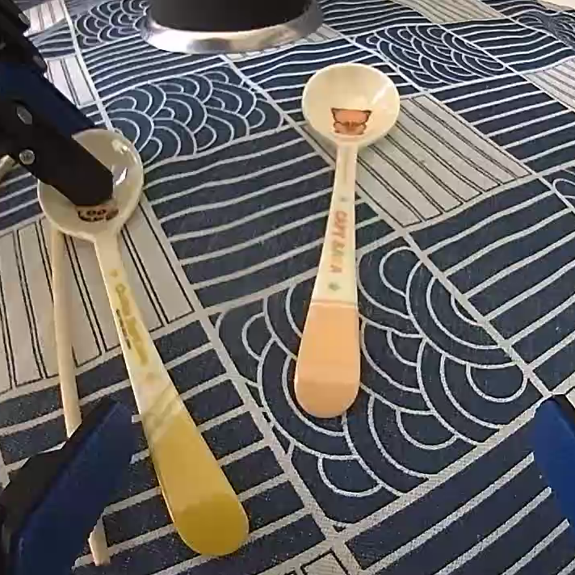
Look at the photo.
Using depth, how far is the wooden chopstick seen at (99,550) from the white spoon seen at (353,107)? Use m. around 0.195 m
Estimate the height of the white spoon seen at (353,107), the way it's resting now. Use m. around 0.016 m
